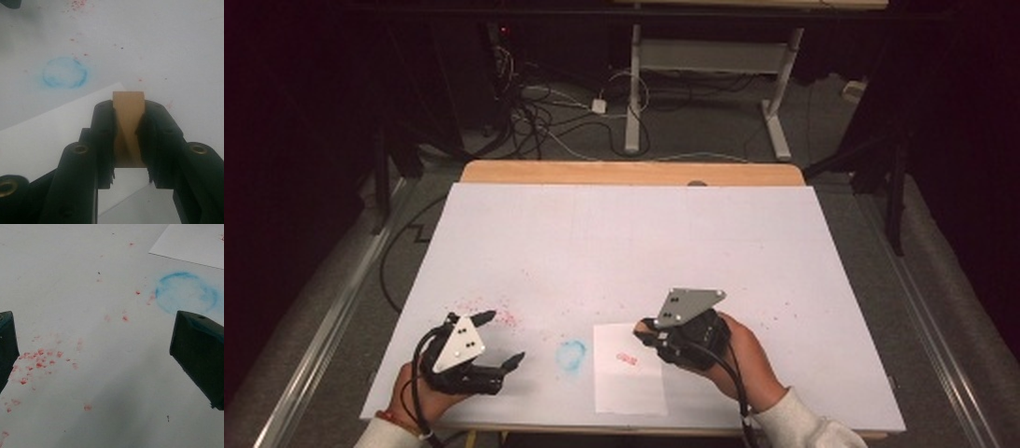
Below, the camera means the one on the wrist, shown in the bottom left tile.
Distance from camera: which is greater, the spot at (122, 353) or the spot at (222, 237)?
the spot at (222, 237)
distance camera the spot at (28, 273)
21.6 cm
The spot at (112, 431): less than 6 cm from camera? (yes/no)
no
